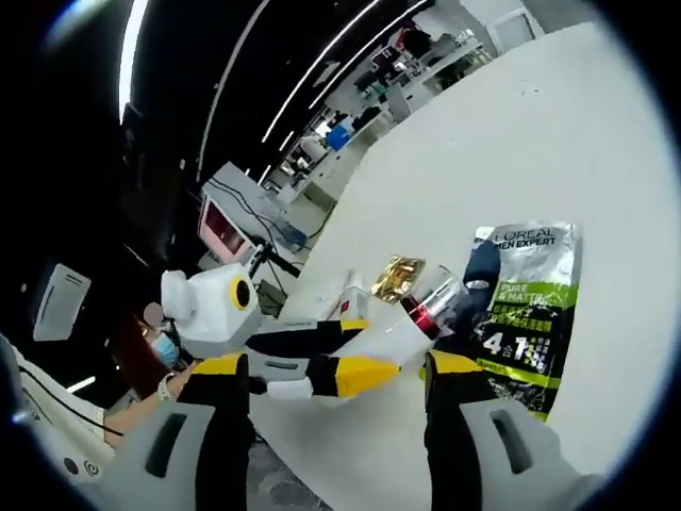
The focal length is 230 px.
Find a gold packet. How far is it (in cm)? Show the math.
Location: (400, 274)
Edge pixels: (382, 299), (411, 258)
Apparent size = √((411 - 382)² + (299 - 258)²) = 50 px
True size ≈ 6.3 cm
Depth = focal length · true size / apparent size = 230 · 6.3 / 50 = 29.0 cm
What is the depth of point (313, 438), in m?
0.198
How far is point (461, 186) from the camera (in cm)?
27.0
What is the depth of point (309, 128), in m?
5.048
